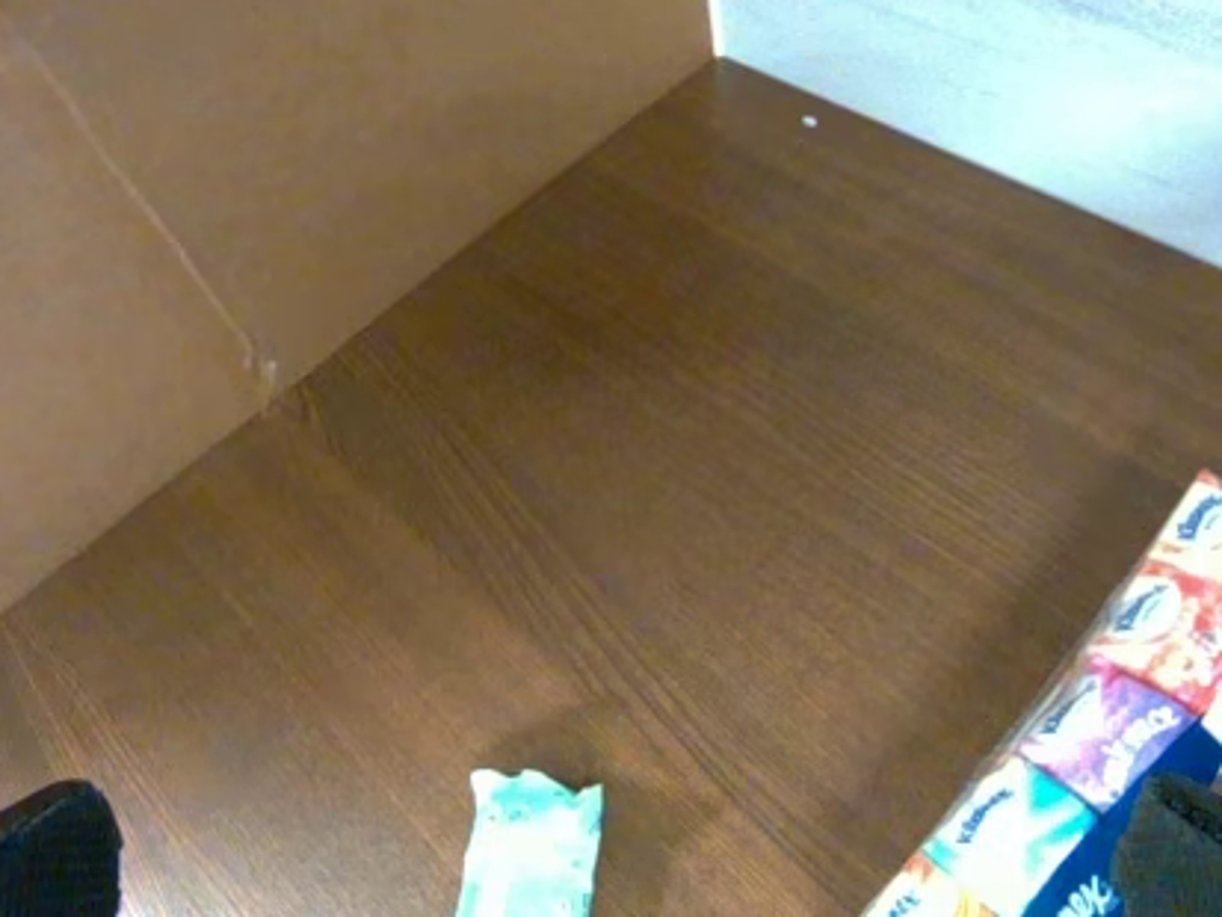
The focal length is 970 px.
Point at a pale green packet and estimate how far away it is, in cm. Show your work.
Location: (522, 906)
Endpoints: (461, 893), (589, 912)
Apparent size = √((589 − 461)² + (912 − 893)²) = 129 px
True size ≈ 5.4 cm
Distance from the camera = focal length × true size / apparent size = 970 × 5.4 / 129 = 40.6 cm
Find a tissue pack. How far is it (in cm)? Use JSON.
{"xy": [1099, 758], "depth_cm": 36.0}
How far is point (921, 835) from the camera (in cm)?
41.3
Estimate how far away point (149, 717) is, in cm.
50.6
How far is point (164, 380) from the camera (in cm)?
55.1
